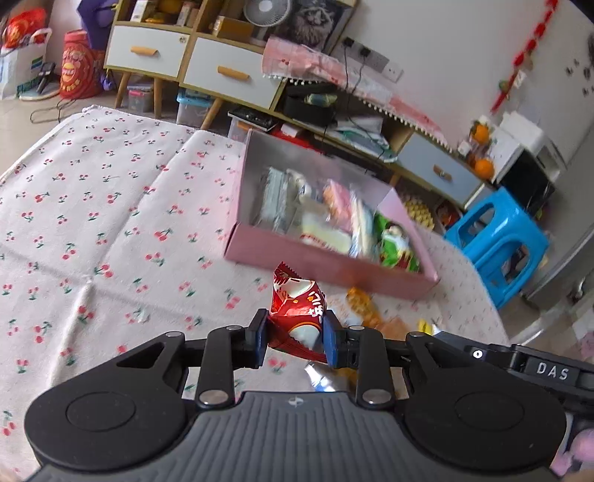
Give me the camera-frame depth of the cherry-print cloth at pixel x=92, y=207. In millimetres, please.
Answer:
about 216 millimetres
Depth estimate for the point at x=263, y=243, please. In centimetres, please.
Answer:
about 23.4 centimetres
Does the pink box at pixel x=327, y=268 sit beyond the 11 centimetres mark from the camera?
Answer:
yes
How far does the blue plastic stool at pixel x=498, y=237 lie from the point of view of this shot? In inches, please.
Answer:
about 32.5 inches
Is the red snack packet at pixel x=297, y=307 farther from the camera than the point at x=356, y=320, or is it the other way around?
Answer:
the point at x=356, y=320
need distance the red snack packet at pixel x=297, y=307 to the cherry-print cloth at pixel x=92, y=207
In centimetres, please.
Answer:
about 22.3 centimetres
